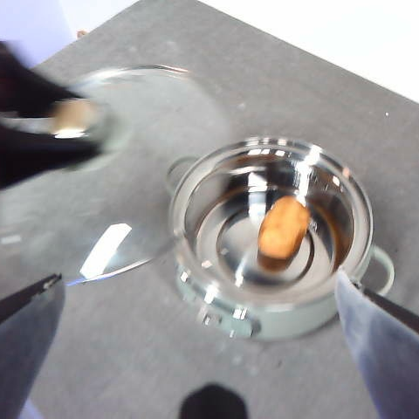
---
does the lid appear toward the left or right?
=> left
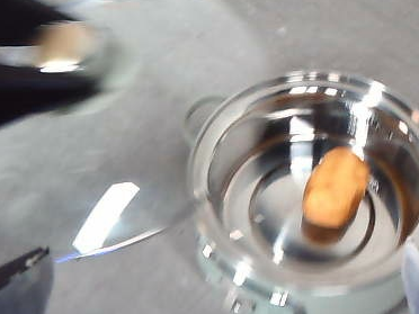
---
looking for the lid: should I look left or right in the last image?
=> left
